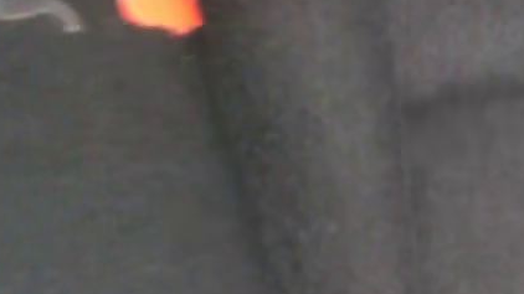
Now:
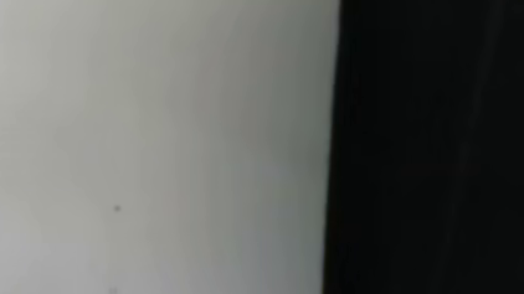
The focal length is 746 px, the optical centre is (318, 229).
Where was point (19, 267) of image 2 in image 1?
out of view
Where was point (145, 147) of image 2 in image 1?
out of view
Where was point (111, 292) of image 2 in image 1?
out of view
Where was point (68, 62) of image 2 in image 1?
out of view
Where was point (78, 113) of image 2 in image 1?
out of view
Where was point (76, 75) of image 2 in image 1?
out of view
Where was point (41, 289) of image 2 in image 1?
out of view
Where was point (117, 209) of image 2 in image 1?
out of view
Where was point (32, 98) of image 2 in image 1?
out of view
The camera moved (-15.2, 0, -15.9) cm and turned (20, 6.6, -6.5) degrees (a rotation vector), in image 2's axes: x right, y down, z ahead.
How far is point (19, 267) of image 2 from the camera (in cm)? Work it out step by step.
Same point in image 1: out of view, so can't triangulate
Depth: about 24.1 cm
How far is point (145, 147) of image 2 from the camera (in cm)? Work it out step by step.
Same point in image 1: out of view, so can't triangulate
Depth: about 24.2 cm
